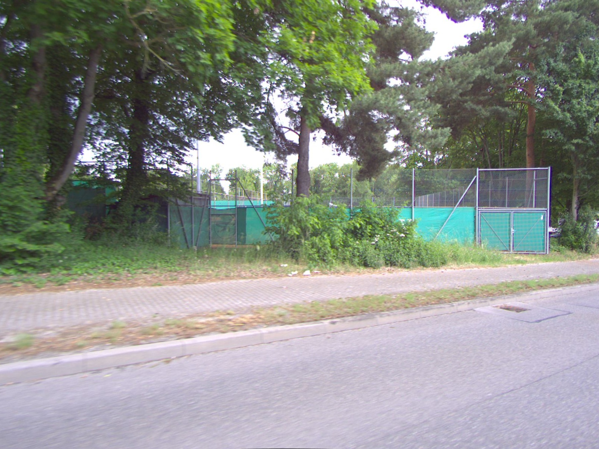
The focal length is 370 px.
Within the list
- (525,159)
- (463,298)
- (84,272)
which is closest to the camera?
(463,298)

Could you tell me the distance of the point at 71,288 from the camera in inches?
253

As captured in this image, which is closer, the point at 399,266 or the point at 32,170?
the point at 32,170

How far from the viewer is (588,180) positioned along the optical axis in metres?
20.3

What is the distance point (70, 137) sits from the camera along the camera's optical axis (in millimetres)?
10645

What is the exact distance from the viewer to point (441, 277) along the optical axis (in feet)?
30.8

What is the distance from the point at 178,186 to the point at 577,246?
1939 centimetres

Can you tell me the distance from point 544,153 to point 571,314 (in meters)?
21.5

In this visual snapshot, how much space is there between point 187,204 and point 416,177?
44.4 m

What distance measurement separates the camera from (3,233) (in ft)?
23.9

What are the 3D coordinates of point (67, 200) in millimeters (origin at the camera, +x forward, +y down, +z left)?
(11171, -718, 7162)

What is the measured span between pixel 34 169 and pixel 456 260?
40.7ft

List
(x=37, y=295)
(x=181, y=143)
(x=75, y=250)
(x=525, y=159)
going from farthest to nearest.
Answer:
(x=525, y=159) > (x=181, y=143) > (x=75, y=250) > (x=37, y=295)

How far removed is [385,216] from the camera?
490 inches

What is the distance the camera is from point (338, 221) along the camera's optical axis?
452 inches

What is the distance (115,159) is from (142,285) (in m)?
9.17

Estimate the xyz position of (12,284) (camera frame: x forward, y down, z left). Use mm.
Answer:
(6299, 1017, 5034)

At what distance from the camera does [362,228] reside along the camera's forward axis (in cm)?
1149

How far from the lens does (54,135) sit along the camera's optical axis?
33.7 ft

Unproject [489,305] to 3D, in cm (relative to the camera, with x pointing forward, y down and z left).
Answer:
(705, 148, -359)

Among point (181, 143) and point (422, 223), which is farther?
point (422, 223)

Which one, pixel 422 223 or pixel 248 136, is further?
pixel 422 223

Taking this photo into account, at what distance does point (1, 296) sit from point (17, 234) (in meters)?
1.85
